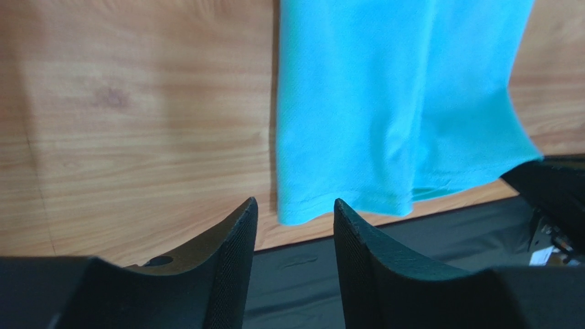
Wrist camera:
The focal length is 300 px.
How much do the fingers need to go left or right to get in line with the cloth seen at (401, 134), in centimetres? right by 7.8
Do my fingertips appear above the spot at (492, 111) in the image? no
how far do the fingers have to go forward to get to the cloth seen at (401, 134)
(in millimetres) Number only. 80
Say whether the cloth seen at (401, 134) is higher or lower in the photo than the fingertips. higher
